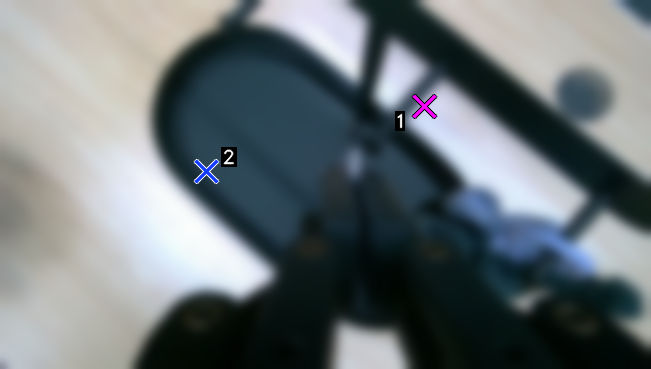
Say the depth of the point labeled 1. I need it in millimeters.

296 mm

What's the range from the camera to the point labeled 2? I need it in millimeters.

297 mm

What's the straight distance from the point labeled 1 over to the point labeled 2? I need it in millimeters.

202 mm

